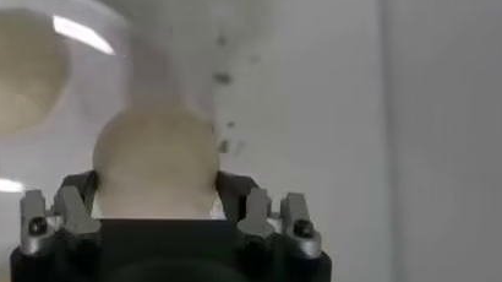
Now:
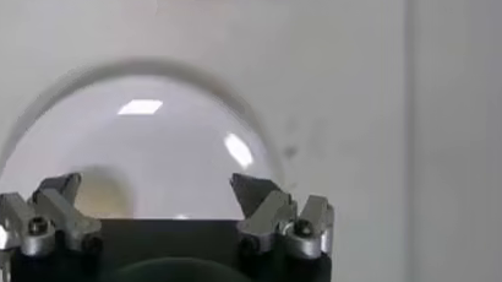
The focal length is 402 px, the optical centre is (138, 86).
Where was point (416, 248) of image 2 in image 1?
[404, 185]
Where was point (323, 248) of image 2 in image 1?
on the gripper
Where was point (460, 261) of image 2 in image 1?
[460, 196]
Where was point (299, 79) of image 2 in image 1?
out of view
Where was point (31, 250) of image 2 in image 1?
on the gripper
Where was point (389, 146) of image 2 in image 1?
[361, 52]
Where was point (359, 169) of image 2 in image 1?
[322, 88]
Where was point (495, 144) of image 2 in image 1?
[497, 36]
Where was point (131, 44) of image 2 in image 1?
out of view
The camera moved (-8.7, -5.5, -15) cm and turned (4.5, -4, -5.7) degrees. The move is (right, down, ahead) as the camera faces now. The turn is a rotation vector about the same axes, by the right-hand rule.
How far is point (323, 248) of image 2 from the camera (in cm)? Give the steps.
Match in image 1: it moves with the camera, so can't triangulate
Depth by eye ~ 14.9 cm
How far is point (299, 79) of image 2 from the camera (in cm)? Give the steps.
Match in image 1: out of view, so can't triangulate
Depth by eye ~ 48.0 cm
